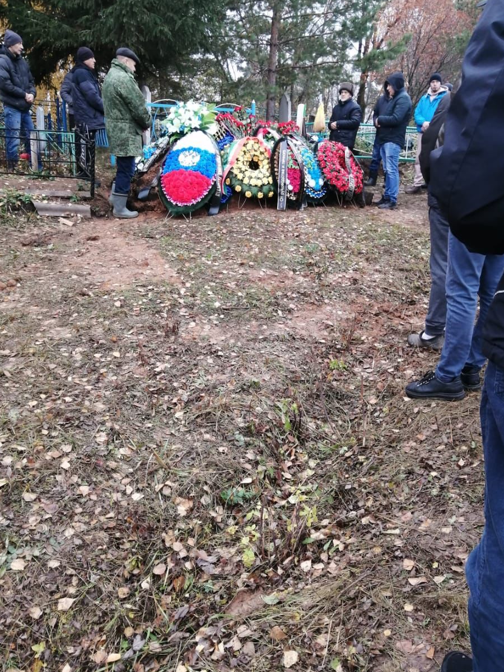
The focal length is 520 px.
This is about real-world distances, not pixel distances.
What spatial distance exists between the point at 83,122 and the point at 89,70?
29.6 inches

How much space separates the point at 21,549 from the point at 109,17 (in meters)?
9.93

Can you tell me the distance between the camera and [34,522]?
2567 mm

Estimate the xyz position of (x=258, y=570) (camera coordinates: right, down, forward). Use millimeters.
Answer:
(30, 1088, 2445)

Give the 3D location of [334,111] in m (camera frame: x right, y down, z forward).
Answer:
(1.42, -3.85, 8.92)

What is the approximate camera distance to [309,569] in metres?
2.43

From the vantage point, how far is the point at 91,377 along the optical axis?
3564 mm

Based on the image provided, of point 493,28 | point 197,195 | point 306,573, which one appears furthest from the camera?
point 197,195

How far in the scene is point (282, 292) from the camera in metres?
5.02

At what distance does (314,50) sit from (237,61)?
79.5 inches

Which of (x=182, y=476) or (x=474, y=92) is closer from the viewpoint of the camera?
(x=474, y=92)

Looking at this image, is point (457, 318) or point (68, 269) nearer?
point (457, 318)

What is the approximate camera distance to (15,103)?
7644 mm

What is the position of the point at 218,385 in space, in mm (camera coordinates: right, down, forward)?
(-230, 332, 3559)

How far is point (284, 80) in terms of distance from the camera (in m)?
14.1

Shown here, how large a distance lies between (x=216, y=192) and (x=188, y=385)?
4322mm

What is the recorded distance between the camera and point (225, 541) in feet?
8.55

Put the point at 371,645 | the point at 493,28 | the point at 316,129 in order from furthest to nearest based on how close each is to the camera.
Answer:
1. the point at 316,129
2. the point at 371,645
3. the point at 493,28

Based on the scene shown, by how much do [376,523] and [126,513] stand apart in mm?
1244

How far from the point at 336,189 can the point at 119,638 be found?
7.09 metres

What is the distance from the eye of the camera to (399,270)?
18.9 feet

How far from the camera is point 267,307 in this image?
4664 mm

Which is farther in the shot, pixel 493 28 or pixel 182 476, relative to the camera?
pixel 182 476
